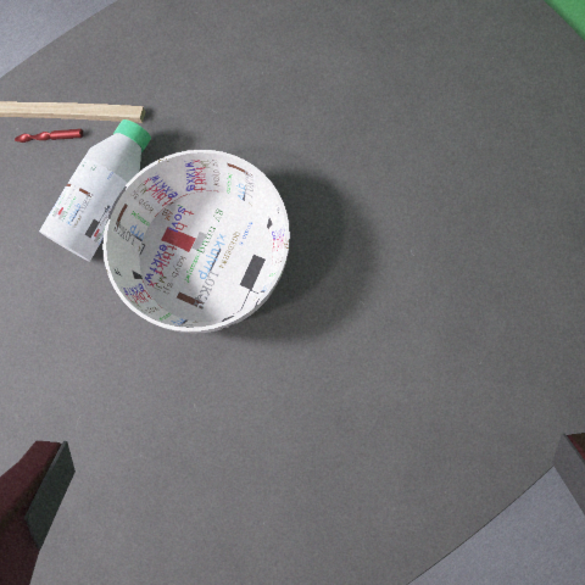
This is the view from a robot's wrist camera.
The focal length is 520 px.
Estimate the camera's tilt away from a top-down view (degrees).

11 degrees.

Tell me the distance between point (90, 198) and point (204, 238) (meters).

0.097 m.

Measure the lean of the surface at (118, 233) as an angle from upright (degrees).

8 degrees.

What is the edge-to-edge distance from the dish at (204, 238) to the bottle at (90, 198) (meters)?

0.011 m.

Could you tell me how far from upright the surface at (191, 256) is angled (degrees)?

90 degrees.

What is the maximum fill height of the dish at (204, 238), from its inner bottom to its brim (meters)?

0.050 m.

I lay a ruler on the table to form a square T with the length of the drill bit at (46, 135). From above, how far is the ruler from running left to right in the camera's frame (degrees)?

88 degrees.

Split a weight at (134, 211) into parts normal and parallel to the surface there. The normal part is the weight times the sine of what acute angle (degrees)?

13 degrees.

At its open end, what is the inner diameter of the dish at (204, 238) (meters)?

0.132 m.

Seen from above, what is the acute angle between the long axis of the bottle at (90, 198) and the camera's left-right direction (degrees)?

63 degrees.

